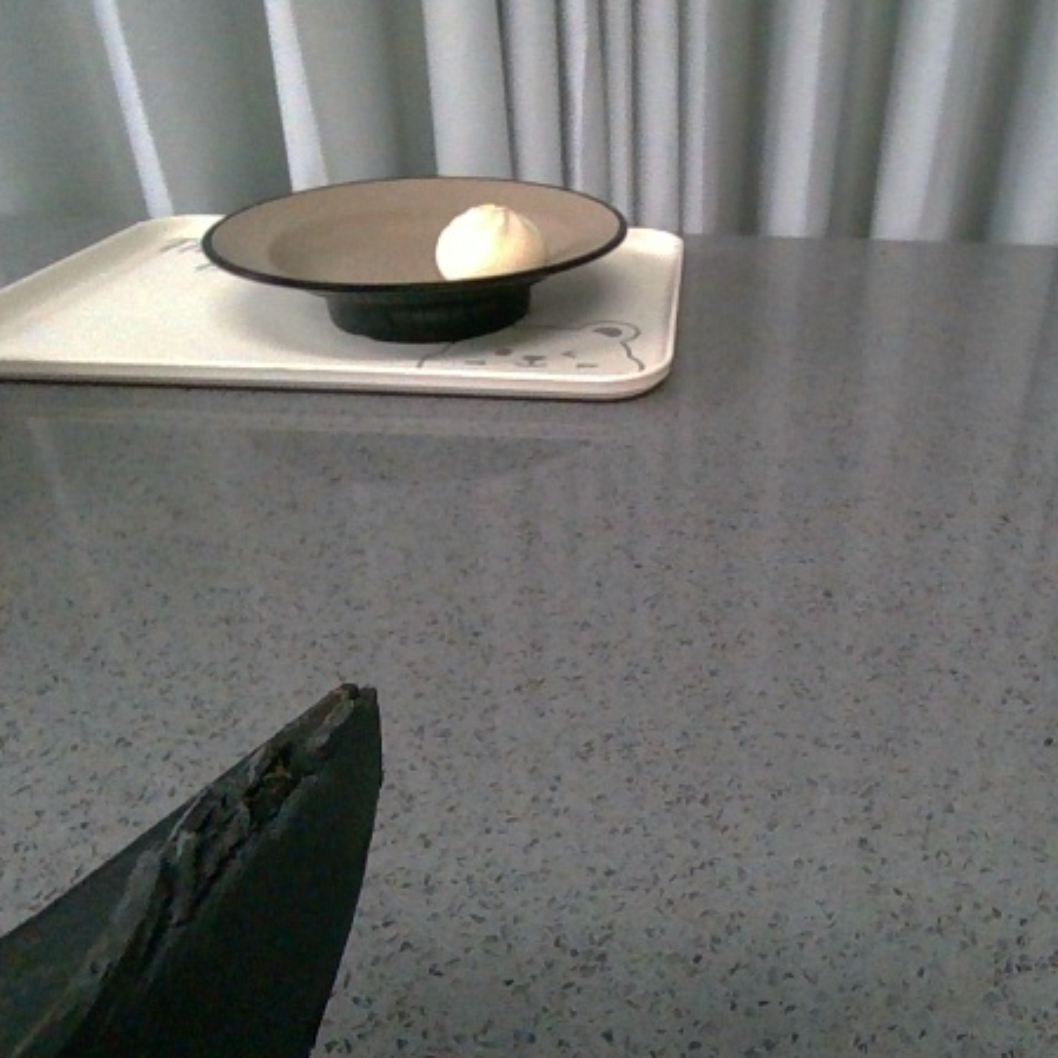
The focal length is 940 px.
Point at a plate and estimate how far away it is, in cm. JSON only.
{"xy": [352, 243], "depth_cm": 55.7}
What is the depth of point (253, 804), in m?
0.077
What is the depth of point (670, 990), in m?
0.192
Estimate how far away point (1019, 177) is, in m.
0.718
